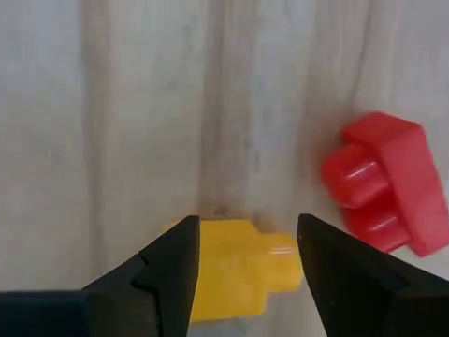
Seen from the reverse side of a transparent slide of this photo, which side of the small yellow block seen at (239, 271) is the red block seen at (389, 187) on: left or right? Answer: Left
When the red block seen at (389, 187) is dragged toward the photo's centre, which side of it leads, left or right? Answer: Left
